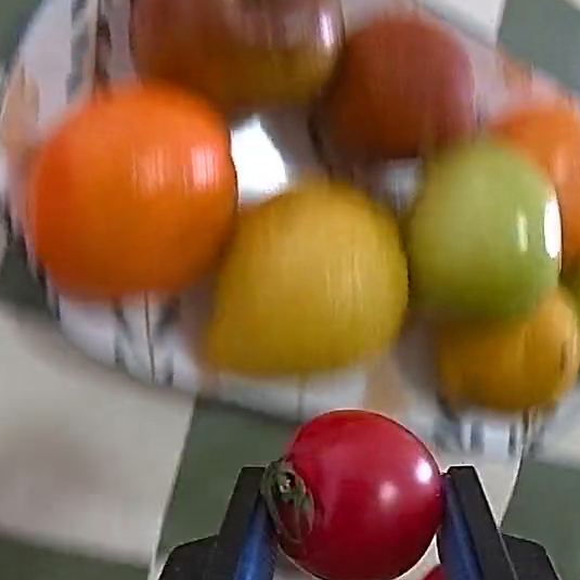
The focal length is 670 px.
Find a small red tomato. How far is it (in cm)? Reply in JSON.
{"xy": [356, 492], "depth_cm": 10.3}
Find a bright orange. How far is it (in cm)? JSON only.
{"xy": [132, 183], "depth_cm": 13.6}
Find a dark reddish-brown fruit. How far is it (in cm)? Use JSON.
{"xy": [398, 95], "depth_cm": 18.1}
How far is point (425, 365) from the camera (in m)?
0.234
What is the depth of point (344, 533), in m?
0.102
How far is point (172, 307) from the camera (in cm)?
18.6
